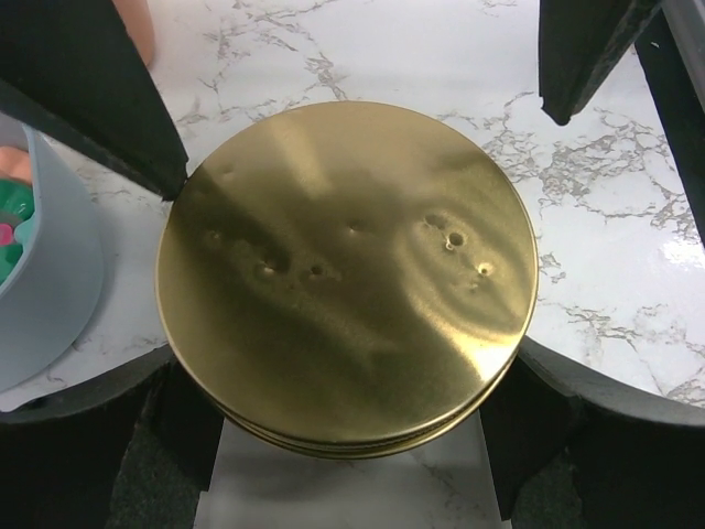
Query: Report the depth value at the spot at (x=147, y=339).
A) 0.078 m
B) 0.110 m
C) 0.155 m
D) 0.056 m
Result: C
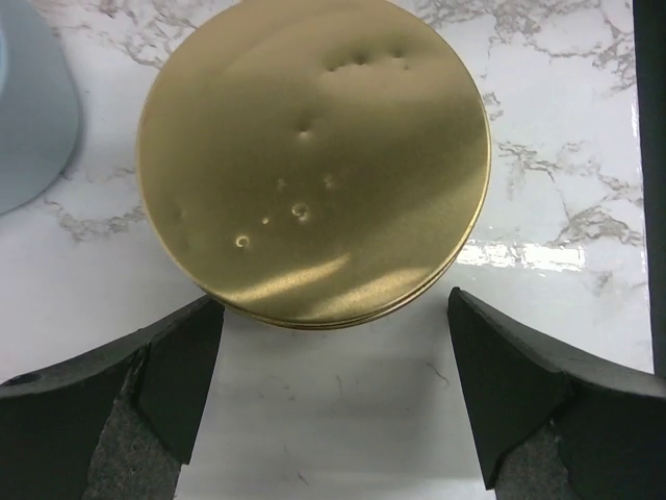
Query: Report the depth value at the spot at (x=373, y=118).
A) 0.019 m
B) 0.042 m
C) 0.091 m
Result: C
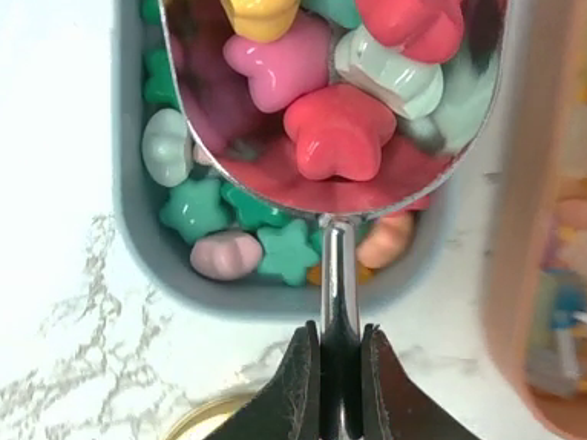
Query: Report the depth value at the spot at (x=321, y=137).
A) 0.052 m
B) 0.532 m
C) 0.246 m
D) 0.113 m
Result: D
